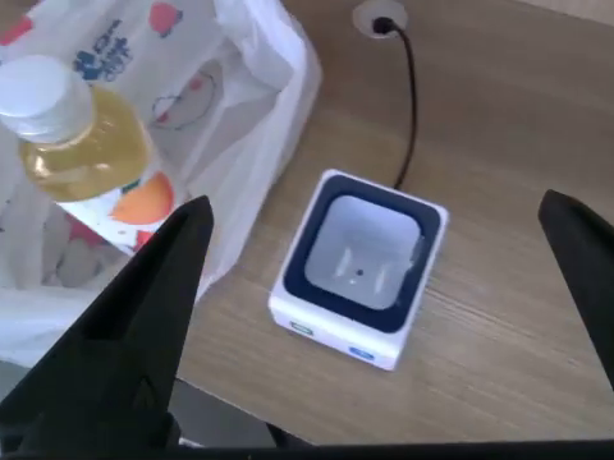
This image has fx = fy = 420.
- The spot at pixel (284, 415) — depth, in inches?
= 11.6
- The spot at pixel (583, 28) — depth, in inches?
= 16.1
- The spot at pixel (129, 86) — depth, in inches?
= 15.1
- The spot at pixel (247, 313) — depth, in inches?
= 12.8
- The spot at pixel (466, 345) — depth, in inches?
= 11.7
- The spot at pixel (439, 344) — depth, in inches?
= 11.8
